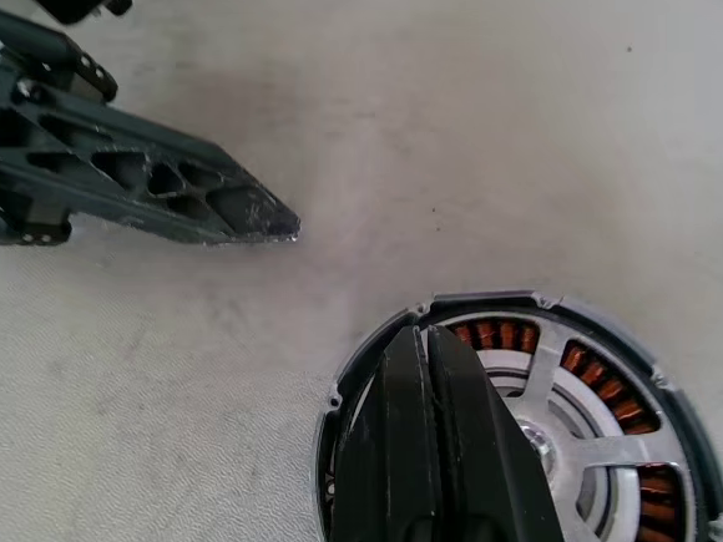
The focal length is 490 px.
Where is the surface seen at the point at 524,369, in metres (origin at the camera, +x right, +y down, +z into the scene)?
(0.035, 0.021, 0.105)

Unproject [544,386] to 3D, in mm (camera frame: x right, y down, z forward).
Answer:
(38, 24, 102)

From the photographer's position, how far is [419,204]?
0.543 ft

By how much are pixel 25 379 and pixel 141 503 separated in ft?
0.17

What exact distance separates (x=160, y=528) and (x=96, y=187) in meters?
0.08

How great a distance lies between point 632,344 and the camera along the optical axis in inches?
4.11

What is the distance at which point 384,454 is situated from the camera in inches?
2.57

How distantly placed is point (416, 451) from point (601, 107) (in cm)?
17.1

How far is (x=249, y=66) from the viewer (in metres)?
0.20

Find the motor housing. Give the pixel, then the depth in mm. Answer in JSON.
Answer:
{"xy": [600, 409], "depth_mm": 100}

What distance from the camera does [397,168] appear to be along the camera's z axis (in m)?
0.17

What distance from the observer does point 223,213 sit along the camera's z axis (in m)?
0.14

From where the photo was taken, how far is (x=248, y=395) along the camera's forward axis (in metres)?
0.13

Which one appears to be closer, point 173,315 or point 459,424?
point 459,424

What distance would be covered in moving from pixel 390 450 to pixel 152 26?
0.694 ft

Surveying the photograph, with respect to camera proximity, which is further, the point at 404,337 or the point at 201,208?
the point at 201,208

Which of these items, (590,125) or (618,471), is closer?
(618,471)

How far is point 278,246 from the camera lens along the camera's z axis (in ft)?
0.51
